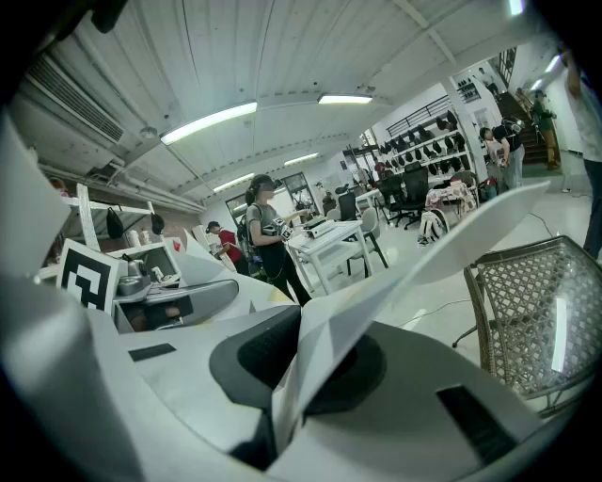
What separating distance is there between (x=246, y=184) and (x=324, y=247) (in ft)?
14.026

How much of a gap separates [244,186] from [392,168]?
451.3 centimetres

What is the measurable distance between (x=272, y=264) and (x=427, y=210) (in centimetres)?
236.2

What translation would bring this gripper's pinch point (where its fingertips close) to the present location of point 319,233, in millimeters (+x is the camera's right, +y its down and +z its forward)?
(172, -84, 1212)

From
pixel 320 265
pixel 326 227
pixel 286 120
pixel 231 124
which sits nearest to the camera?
pixel 320 265

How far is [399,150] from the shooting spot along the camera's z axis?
280.8 centimetres

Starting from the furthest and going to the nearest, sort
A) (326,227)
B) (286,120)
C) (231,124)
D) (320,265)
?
(286,120)
(231,124)
(326,227)
(320,265)

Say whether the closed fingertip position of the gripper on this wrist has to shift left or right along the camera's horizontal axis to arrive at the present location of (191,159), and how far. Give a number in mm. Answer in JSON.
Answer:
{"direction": "left", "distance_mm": 2321}

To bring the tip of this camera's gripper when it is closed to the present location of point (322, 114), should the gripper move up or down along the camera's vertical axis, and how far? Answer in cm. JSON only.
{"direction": "up", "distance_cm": 300.3}

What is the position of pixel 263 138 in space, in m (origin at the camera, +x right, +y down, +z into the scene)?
(-0.925, -2.409, 3.016)

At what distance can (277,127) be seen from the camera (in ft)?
9.085

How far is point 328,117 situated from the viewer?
299.5 cm

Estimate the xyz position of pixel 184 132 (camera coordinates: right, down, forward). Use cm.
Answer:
(-151.5, -136.2, 127.3)

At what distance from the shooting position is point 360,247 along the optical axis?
1359mm

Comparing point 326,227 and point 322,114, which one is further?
point 322,114

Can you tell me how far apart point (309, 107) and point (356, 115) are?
1780 millimetres

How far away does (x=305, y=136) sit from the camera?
3.702 m

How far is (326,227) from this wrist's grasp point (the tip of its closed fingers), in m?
1.282

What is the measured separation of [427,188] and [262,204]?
9.664ft

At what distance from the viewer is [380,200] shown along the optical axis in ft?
11.352

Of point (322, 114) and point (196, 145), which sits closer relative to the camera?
point (196, 145)

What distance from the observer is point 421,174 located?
2121 mm

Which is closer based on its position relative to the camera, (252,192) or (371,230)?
(252,192)

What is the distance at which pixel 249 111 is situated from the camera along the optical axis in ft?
4.929

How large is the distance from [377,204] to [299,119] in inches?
118.87

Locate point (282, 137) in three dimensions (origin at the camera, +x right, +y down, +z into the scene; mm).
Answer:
(-508, -2655, 3334)

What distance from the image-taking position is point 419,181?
86.40 inches
